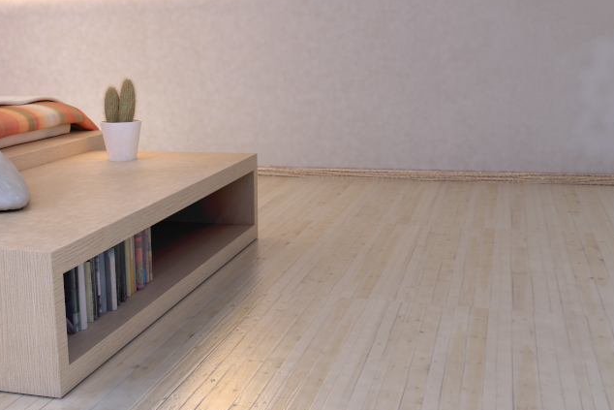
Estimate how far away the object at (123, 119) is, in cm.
293.9
